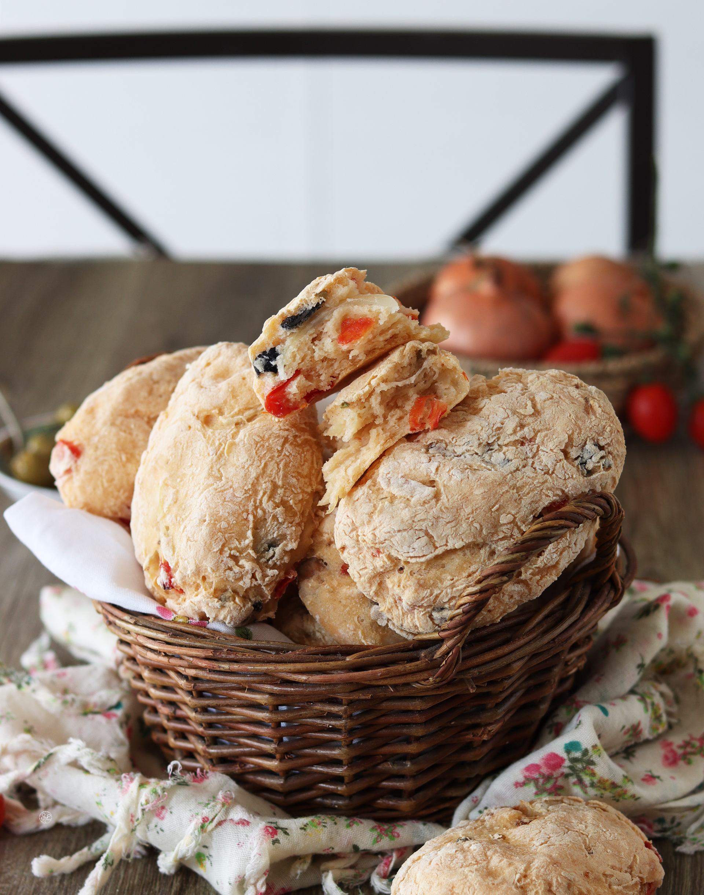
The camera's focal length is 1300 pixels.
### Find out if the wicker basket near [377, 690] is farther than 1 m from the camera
No.

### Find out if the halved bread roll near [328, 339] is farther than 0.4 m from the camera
Yes.

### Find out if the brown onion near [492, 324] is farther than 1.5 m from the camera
No.

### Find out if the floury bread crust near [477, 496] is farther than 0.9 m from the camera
No.

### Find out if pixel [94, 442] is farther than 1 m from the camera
No.

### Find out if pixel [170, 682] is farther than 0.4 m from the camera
Yes.

